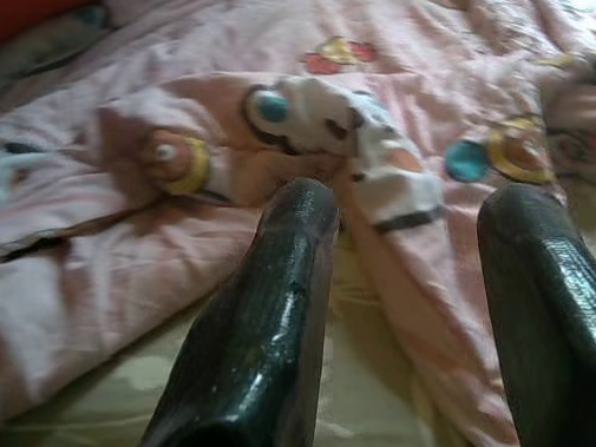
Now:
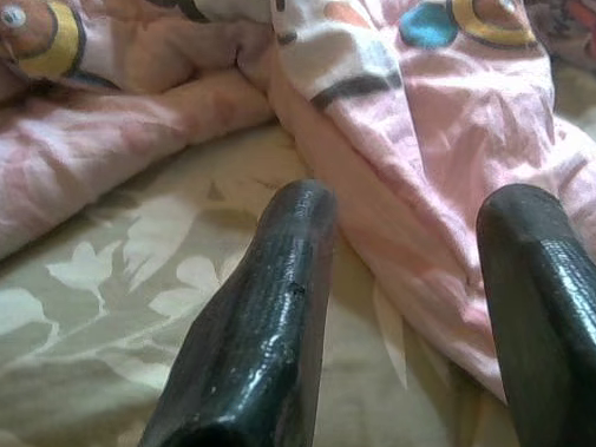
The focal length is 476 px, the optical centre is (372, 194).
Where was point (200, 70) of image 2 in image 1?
hidden
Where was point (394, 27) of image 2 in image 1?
[440, 157]
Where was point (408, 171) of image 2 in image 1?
[443, 291]
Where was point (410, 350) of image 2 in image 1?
[437, 429]
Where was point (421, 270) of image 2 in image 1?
[449, 368]
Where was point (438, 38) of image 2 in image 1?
[474, 173]
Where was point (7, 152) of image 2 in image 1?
[155, 252]
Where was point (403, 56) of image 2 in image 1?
[445, 185]
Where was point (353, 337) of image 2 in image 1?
[395, 415]
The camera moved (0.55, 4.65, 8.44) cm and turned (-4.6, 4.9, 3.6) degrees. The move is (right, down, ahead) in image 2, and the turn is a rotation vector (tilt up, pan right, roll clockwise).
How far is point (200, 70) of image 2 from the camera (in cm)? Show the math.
In image 1: hidden, so can't triangulate
Depth ≈ 29.4 cm
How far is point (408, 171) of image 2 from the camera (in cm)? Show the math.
In image 1: (443, 291)
Lens distortion: small
Without the rotation = (443, 291) rotated by (4.6, -4.9, -3.6) degrees = (406, 248)
Disparity in y = 248 - 171 = 77 px
Pixels from centre = 248 - 194 = 54 px
Depth = (focal length · move down - pixels from centre · move ahead) / disparity = (476 · 4.65 - 54 · 8.44) / 77 = (2213.4 - 455.76) / 77 = 1757.64 / 77 = 22.8 cm
